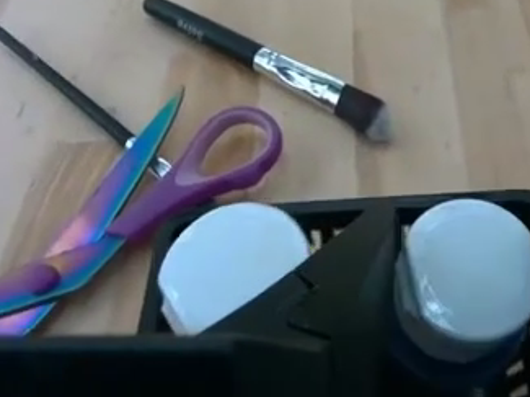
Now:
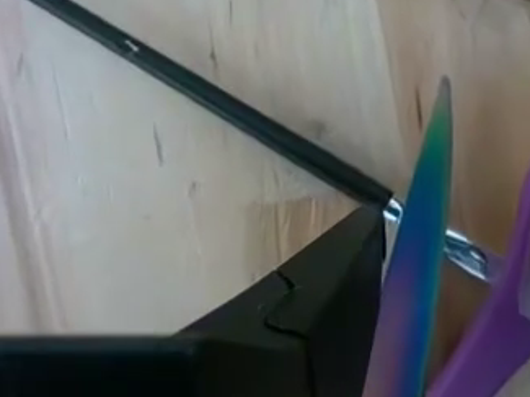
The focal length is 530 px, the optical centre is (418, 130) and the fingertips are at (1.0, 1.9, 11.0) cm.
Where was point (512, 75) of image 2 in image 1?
[222, 101]
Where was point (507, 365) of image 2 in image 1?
[153, 205]
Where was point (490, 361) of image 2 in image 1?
[143, 203]
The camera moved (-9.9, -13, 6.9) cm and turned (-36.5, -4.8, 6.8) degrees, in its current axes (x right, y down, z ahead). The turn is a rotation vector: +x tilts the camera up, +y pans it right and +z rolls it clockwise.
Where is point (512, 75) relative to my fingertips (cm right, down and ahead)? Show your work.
Same point in image 1: (222, 101)
Lens distortion: small
Without the rotation = (222, 101) rotated by (36.5, 4.8, -6.8) degrees = (201, -269)
Shift in y = -269 − 75 = -344 px
Pixels from centre = -269 − 130 = -399 px
Depth = (focal length × move down − pixels from centre × move ahead) ÷ shift = (530 × (-13) − (-399) × 6.9) ÷ (-344) = (-6890 − (-2753.1)) ÷ (-344) = -4136.9 ÷ (-344) = 12.0 cm
Right of the camera = (x − centre x) × depth ÷ focal length = (512 − 418) × 12.0 ÷ 530 = 2.1 cm
Down from the camera = (y − centre y) × depth ÷ focal length = (75 − 130) × 12.0 ÷ 530 = -1.2 cm
Offset = (right, down, depth) − fingertips = (2.1, -1.2, 12.0) − (1.0, 1.9, 11.0) = (1.1, -3.1, 1.0) cm
Between the fingers? no
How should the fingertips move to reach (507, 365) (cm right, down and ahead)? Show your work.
Same point in image 1: (153, 205)
Lens distortion: small
Without the rotation = (153, 205) rotated by (36.5, 4.8, -6.8) degrees = (174, -119)
Shift in y = -119 − 365 = -484 px
Pixels from centre = -119 − 130 = -249 px
Depth = (focal length × move down − pixels from centre × move ahead) ÷ shift = (530 × (-13) − (-249) × 6.9) ÷ (-484) = (-6890 − (-1718.1)) ÷ (-484) = -5171.9 ÷ (-484) = 10.7 cm
Right of the camera = (x − centre x) × depth ÷ focal length = (507 − 418) × 10.7 ÷ 530 = 1.8 cm
Down from the camera = (y − centre y) × depth ÷ focal length = (365 − 130) × 10.7 ÷ 530 = 4.7 cm
Offset = (right, down, depth) − fingertips = (1.8, 4.7, 10.7) − (1.0, 1.9, 11.0) = (0.8, 2.8, -0.3) cm
Between the fingers? no
